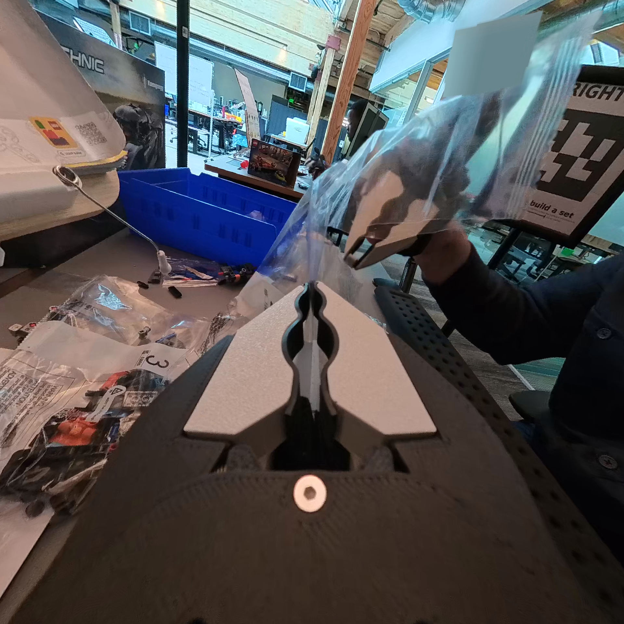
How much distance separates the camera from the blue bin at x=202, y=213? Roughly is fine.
43 centimeters
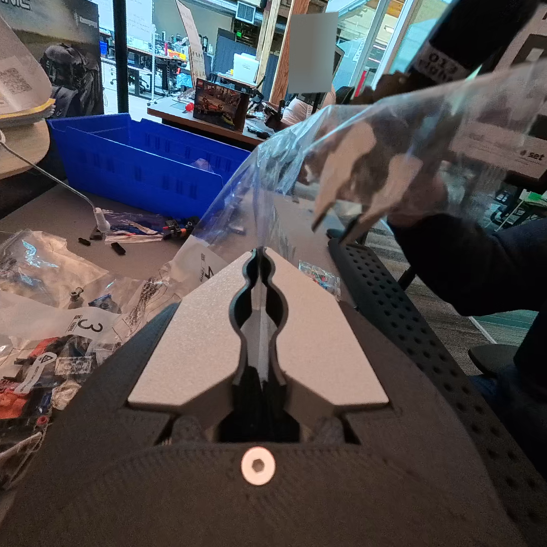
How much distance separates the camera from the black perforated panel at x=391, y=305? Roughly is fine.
40 centimeters
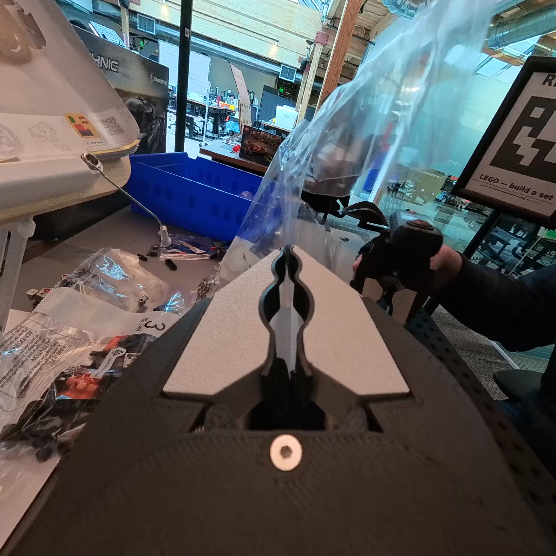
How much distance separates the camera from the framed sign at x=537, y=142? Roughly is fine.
56 centimeters
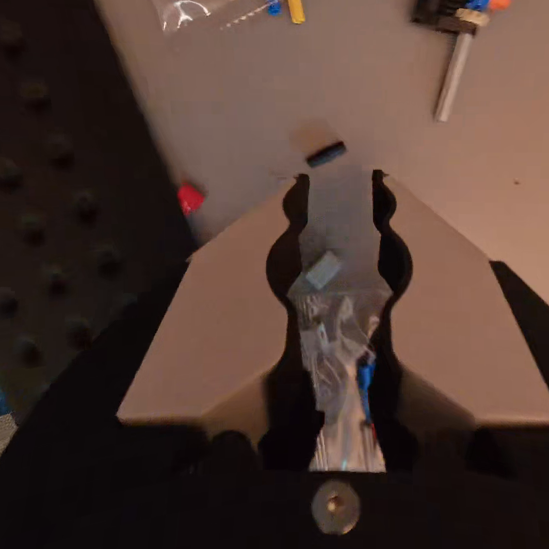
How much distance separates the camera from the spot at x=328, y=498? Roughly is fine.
6 centimeters
